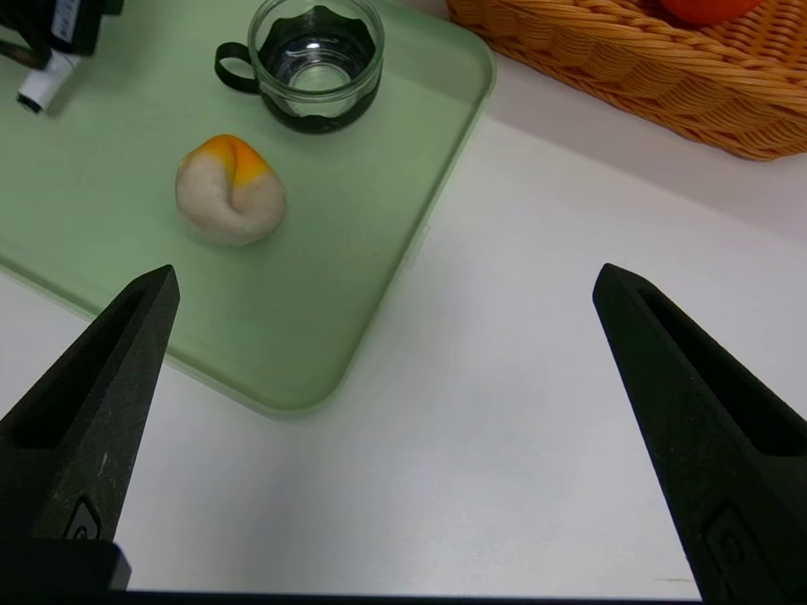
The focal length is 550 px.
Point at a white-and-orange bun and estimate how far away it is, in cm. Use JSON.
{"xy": [229, 190], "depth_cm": 29.5}
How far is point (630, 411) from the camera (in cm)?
29.9
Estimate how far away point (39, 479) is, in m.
0.067
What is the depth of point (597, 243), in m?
0.324
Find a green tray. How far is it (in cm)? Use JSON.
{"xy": [39, 190], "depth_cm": 33.9}
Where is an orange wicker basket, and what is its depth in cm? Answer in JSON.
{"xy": [753, 82], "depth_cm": 25.0}
